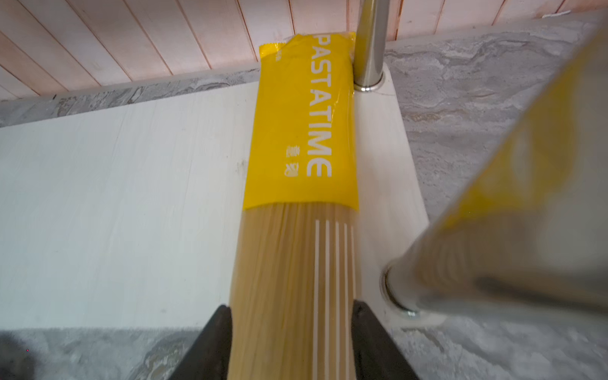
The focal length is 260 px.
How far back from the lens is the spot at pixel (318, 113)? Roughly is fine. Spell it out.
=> One hundred eighty-five millimetres.
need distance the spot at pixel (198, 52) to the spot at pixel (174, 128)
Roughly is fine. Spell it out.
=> One hundred eighty-four millimetres.
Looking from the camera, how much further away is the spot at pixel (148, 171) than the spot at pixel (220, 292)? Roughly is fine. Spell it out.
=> Forty-nine millimetres.
